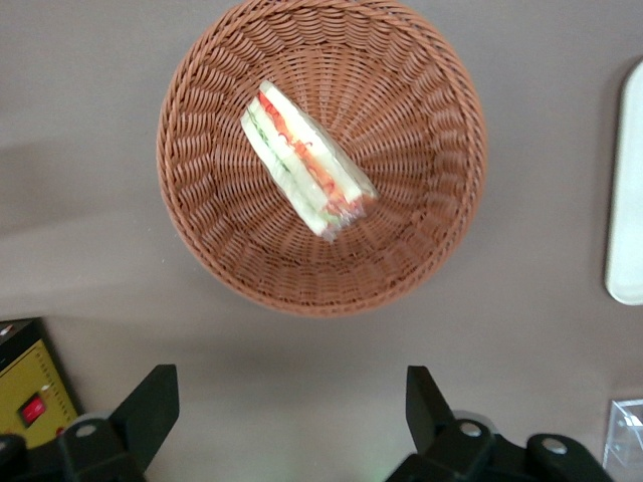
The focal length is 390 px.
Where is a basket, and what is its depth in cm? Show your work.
Location: (365, 65)
Opposite edges: (158, 158), (485, 158)
Apparent span = 485 - 158 = 327 px
Physical span ~ 28.7 cm
Distance = focal length * physical span / apparent span = 390 * 28.7 / 327 = 34.2 cm
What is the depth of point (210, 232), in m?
0.389
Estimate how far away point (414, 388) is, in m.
0.133
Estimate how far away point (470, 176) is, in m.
0.341
